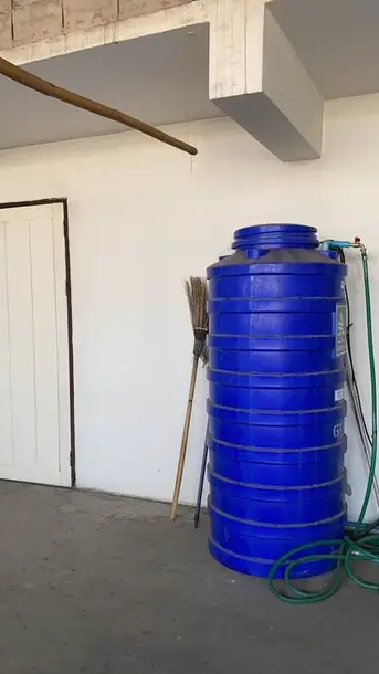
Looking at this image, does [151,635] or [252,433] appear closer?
[151,635]

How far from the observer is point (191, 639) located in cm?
234

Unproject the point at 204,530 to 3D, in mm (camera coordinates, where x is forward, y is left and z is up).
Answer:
(3415, -91, -1141)

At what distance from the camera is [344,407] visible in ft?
9.80

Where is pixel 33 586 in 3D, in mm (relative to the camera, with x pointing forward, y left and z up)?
(2778, 750, -1199)

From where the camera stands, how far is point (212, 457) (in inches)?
120

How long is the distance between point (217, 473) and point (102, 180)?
6.99ft

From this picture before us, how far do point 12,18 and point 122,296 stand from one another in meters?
1.75

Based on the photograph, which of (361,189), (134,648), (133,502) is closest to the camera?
(134,648)

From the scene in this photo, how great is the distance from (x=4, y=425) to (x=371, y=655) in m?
3.07

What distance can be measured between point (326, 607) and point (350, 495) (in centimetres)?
91

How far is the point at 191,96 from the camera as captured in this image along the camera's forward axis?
3.17m

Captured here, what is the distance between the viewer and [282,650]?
2.26 metres

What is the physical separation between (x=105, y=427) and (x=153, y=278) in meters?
1.08

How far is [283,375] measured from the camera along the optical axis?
276cm

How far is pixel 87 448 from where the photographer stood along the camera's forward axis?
4.11 metres

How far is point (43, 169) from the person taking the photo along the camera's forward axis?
13.7 ft

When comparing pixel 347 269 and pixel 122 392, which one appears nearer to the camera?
pixel 347 269

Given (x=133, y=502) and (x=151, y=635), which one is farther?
(x=133, y=502)

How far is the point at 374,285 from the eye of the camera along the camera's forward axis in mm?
3282

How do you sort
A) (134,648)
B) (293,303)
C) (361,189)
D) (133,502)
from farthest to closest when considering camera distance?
(133,502)
(361,189)
(293,303)
(134,648)

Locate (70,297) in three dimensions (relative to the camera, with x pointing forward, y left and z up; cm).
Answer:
(411, 84, 28)

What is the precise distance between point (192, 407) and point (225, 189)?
1375mm
